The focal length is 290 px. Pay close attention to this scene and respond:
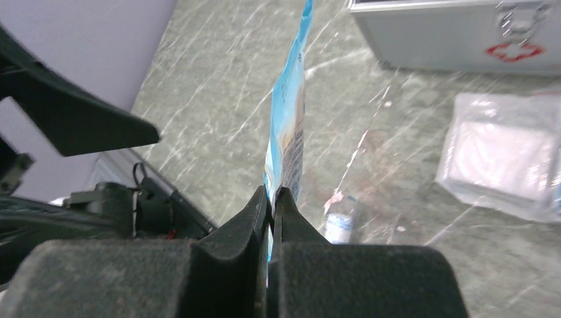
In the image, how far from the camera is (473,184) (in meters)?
0.27

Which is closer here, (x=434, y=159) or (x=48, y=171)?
(x=434, y=159)

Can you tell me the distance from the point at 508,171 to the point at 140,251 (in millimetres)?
310

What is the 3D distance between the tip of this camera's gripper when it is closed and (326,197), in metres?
0.22

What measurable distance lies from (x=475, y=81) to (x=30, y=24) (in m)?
0.68

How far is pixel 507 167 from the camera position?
0.26 metres

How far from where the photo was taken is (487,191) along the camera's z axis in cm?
26.3

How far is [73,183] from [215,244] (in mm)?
734

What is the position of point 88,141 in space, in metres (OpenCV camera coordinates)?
(-0.145, -0.012, 0.209)

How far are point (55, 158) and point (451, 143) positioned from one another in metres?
0.72

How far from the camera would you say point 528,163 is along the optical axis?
248 mm

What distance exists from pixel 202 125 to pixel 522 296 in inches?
18.39

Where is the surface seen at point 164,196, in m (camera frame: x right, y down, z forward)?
(-0.214, 0.068, 0.505)

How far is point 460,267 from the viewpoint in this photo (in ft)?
0.90

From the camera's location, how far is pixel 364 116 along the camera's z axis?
35.0 centimetres

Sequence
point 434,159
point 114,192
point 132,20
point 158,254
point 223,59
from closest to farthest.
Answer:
point 158,254 < point 434,159 < point 114,192 < point 223,59 < point 132,20

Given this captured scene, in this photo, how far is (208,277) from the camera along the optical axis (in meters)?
0.04

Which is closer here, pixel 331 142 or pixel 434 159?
pixel 434 159

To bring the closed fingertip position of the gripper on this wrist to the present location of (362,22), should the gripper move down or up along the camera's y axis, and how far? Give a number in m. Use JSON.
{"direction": "up", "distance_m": 0.143}

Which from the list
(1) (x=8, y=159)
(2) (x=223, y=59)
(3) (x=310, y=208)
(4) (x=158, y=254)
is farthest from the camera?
(2) (x=223, y=59)

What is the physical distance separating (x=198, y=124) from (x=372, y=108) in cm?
30.3

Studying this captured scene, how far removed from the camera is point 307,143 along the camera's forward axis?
38.4cm

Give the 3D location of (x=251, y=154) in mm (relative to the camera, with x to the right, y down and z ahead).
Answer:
(-51, -5, 430)

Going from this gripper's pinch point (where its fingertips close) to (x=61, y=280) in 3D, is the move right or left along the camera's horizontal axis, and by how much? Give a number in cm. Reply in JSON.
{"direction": "left", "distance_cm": 1.8}

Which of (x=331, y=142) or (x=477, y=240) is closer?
(x=477, y=240)

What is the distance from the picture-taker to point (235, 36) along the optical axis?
1.622ft

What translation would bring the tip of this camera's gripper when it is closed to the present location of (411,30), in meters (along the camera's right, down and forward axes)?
(0.119, -0.132, 0.106)
